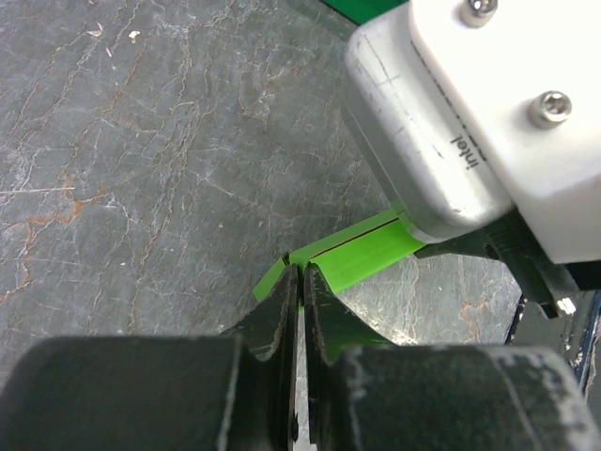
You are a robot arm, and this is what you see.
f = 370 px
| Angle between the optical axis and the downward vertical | 20 deg |
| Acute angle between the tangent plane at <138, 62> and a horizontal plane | 0 deg |
